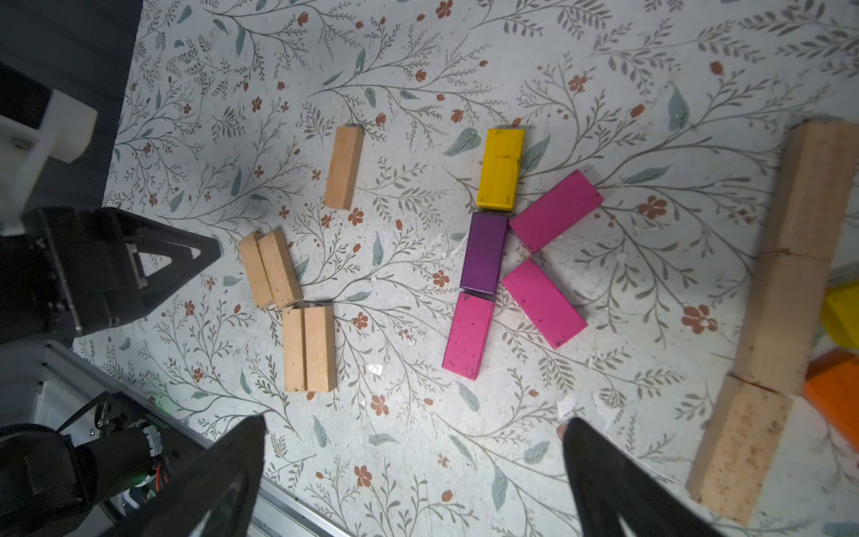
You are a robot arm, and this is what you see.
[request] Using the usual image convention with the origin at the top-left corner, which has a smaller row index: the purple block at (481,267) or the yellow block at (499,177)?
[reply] the yellow block
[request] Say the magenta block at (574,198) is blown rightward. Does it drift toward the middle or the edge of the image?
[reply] the edge
